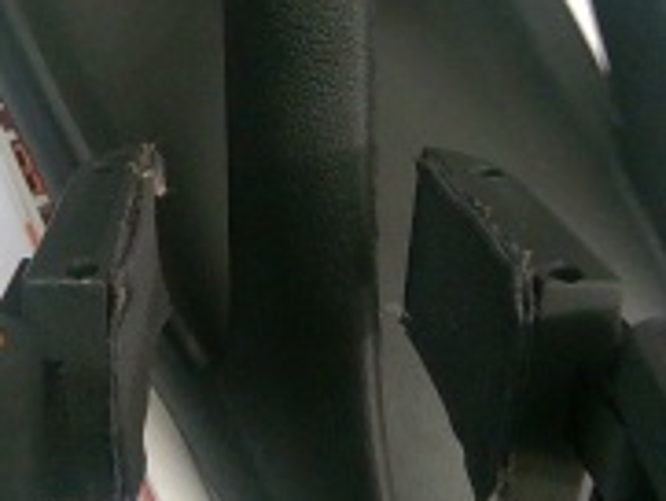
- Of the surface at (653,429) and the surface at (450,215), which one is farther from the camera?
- The surface at (450,215).
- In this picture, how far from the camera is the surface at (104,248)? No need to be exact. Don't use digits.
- Eight centimetres.
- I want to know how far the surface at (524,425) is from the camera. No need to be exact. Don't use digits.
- Eight centimetres.
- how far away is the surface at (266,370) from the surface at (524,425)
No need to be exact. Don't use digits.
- Three centimetres.
